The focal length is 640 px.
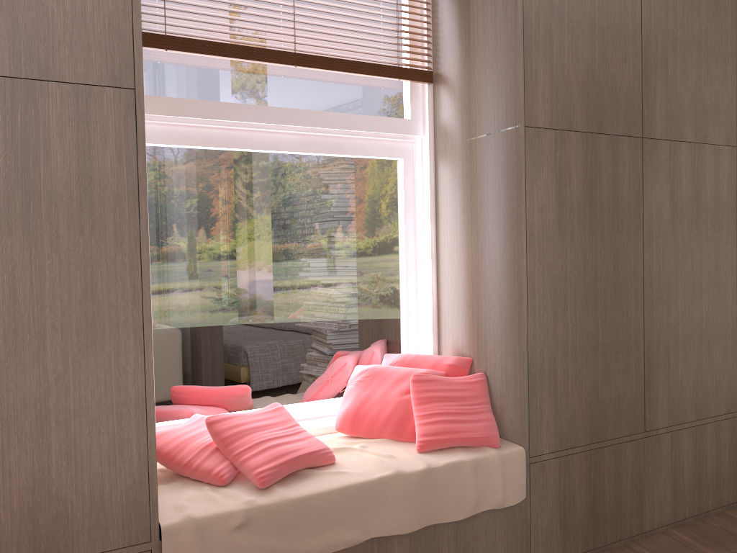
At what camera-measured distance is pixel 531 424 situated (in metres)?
2.56

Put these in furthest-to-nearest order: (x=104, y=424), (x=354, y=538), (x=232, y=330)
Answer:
(x=232, y=330), (x=354, y=538), (x=104, y=424)

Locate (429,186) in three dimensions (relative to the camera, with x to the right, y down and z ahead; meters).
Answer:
(0.29, -0.42, 3.02)

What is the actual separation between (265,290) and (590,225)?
1415 mm

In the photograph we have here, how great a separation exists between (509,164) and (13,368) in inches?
73.8

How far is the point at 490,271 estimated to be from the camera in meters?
2.69

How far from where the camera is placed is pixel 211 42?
8.19 ft

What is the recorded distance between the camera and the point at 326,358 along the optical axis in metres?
2.92

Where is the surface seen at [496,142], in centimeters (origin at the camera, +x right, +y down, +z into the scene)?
(53, -55, 263)

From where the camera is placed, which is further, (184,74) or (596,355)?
(596,355)

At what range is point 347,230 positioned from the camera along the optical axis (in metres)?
2.96

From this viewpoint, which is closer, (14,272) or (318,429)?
(14,272)

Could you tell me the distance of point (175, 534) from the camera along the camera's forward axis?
6.20ft

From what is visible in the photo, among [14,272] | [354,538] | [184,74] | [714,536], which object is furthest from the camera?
[714,536]

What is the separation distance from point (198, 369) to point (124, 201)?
1.02 meters

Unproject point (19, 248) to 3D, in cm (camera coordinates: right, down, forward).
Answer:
(-93, -7, 170)

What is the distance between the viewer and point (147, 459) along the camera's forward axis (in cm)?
188

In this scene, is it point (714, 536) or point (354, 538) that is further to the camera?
point (714, 536)

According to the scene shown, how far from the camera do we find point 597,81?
8.82 feet

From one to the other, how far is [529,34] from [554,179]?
58 cm

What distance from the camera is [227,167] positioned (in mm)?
2688

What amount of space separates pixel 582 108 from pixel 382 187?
3.12 ft

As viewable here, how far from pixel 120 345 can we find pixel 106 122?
634mm
